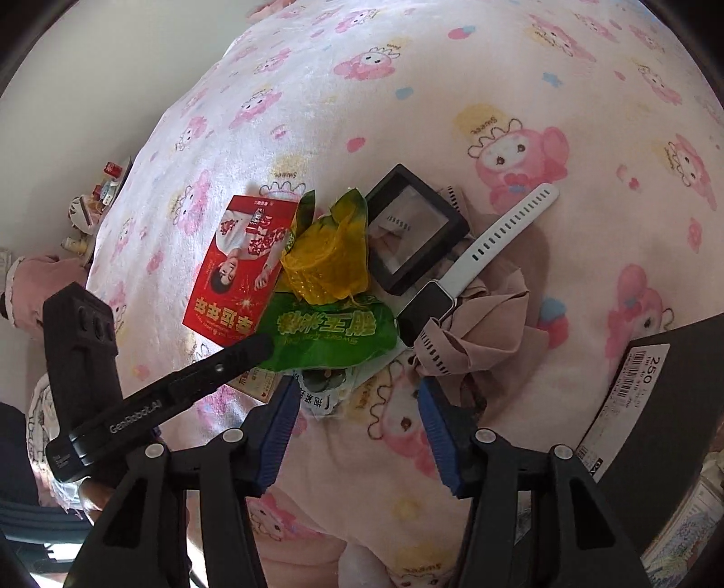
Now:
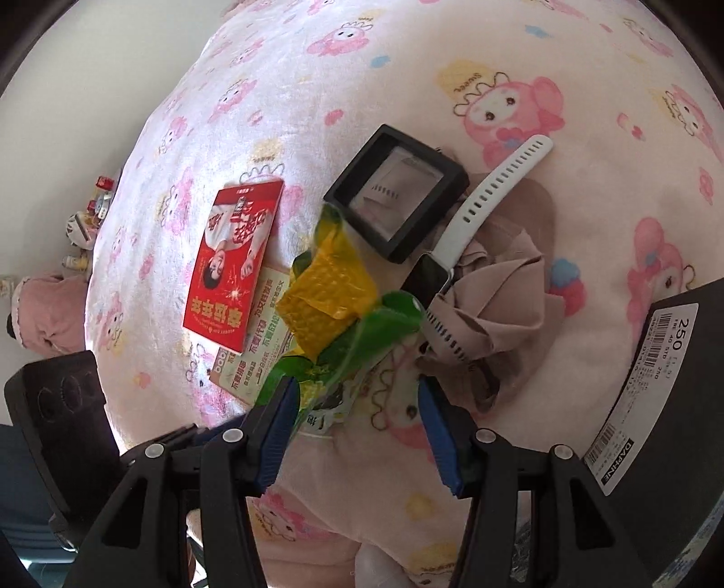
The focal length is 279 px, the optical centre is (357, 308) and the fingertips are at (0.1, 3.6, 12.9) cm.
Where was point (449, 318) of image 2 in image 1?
[437, 337]
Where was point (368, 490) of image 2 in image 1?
[360, 494]
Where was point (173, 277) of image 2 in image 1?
[182, 276]
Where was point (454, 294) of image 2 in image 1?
[451, 320]
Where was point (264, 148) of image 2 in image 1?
[286, 164]
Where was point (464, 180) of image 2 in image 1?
[465, 225]
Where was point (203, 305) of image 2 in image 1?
[209, 308]
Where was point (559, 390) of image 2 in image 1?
[538, 411]
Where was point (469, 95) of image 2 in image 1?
[484, 138]
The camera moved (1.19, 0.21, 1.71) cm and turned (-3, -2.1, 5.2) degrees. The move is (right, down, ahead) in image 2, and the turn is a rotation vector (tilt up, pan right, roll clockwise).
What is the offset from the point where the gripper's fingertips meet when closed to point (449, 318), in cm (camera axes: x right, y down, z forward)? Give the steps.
Same point in image 1: (437, 337)
Lens distortion: too large to triangulate
Depth ≈ 11.3 cm
Right of the camera ≈ 3.9 cm
Down from the camera ≈ 0.4 cm
From the fingertips = (right, down, depth) − fingertips = (3.9, 0.4, 11.3) − (0.1, 3.6, 12.9) = (3.8, -3.2, -1.6) cm
Between the fingers? no
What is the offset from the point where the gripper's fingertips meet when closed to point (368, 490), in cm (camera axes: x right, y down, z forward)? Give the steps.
Same point in image 1: (360, 494)
Lens distortion: noticeable, but triangulation still works here
Corrected for the turn = (360, 494) rotated by (3, 2.1, -5.2) degrees = (386, 473)
Disparity in x = 386 − 368 = 18 px
Pixels from centre = 386 − 357 = 29 px
Depth = (focal length × move right − pixels from centre × move ahead) ÷ disparity = (279 × 1.19 − 29 × 1.71) ÷ 18 = (332.01 − 49.59) ÷ 18 = 282.42 ÷ 18 = 15.7 cm
Right of the camera ≈ 0.7 cm
Down from the camera ≈ 12.1 cm
From the fingertips = (right, down, depth) − fingertips = (0.7, 12.1, 15.7) − (0.1, 3.6, 12.9) = (0.6, 8.5, 2.8) cm
Between the fingers? no
